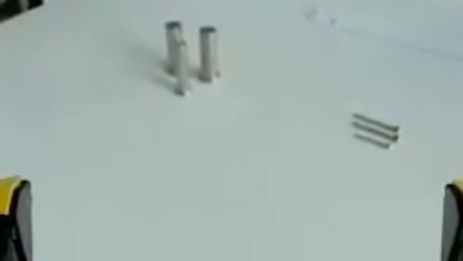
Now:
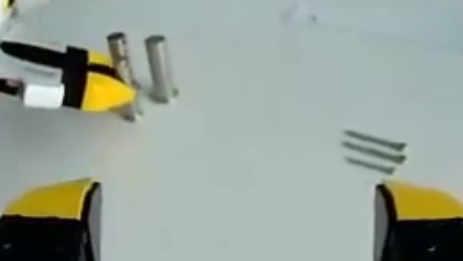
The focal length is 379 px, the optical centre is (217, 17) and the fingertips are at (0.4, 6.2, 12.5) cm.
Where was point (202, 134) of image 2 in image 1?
[240, 111]
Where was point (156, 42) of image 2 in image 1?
[208, 32]
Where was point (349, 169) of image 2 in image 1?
[356, 144]
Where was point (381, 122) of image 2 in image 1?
[382, 109]
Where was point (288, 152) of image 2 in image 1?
[309, 127]
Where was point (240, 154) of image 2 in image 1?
[271, 126]
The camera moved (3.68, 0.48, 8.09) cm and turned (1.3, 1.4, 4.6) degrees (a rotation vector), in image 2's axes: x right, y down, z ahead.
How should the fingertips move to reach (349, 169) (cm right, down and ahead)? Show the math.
In image 1: (356, 144)
Lens distortion: too large to triangulate
Depth by eye ≈ 25.6 cm
Right of the camera ≈ 9.9 cm
Down from the camera ≈ 11.4 cm
Offset = (right, down, depth) − fingertips = (9.9, 11.4, 25.6) − (0.4, 6.2, 12.5) = (9.5, 5.2, 13.1) cm
Is that point where the fingertips would close? no
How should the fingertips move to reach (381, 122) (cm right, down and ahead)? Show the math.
In image 1: (382, 109)
Lens distortion: large, but it mostly cancels out here
With the camera's turn undone = (382, 109) rotated by (-1.3, -1.4, -4.6) degrees = (379, 104)
Disparity in y = 104 − 122 = -18 px
Pixels from centre = 104 − 17 = 87 px
Depth = (focal length × move down − pixels from centre × move ahead) ÷ disparity = (379 × 0.48 − 87 × 8.09) ÷ (-18) = (181.92 − 703.83) ÷ (-18) = -521.91 ÷ (-18) = 29.0 cm
Right of the camera ≈ 13.8 cm
Down from the camera ≈ 8.8 cm
Offset = (right, down, depth) − fingertips = (13.8, 8.8, 29.0) − (0.4, 6.2, 12.5) = (13.4, 2.6, 16.5) cm
Is that point where the fingertips would close? no
